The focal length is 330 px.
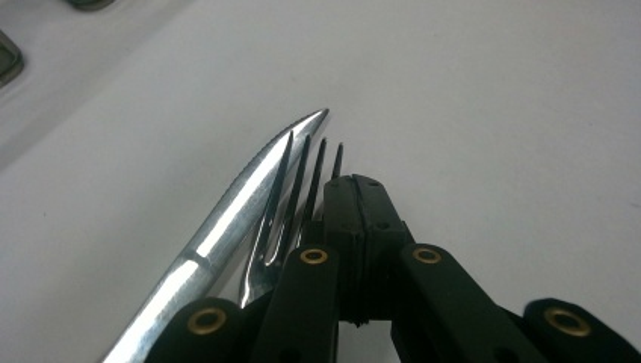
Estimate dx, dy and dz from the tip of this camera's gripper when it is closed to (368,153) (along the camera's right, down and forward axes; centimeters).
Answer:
(0.8, -1.8, 1.0)

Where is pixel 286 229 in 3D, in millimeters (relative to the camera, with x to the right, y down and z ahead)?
(-10, 13, 93)

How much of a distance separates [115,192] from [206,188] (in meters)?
0.031

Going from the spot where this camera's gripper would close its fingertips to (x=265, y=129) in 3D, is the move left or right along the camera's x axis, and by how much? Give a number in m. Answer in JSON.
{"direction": "left", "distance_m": 0.031}

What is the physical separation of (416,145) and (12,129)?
0.492 feet

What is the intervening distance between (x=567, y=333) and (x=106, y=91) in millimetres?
158

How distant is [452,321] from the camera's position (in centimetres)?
5.2

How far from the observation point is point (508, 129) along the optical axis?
0.433 ft

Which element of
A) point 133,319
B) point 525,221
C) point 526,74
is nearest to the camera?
point 133,319

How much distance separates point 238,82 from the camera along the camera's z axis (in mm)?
134

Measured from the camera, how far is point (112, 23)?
0.471 ft

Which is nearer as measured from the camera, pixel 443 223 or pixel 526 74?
pixel 443 223

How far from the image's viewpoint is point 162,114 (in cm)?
12.6

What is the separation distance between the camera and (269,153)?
0.393 feet

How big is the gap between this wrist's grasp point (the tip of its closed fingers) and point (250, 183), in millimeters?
35

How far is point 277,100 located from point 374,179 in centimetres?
5.0

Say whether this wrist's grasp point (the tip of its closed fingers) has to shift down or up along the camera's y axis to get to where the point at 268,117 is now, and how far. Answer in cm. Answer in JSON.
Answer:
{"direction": "up", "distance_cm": 3.3}

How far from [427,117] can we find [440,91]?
15 millimetres

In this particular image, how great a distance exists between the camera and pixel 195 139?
0.122 m

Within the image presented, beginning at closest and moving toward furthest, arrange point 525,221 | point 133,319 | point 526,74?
point 133,319
point 525,221
point 526,74

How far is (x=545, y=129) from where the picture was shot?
0.436ft

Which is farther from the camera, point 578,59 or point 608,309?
point 578,59

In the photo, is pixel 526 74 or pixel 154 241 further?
pixel 526 74

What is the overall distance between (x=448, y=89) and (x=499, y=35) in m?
0.046

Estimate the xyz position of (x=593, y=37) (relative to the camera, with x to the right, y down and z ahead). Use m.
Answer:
(0.132, -0.070, 0.157)

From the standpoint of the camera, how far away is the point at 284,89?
0.134 m

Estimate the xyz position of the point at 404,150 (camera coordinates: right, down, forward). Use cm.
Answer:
(3.2, -1.2, 12.5)
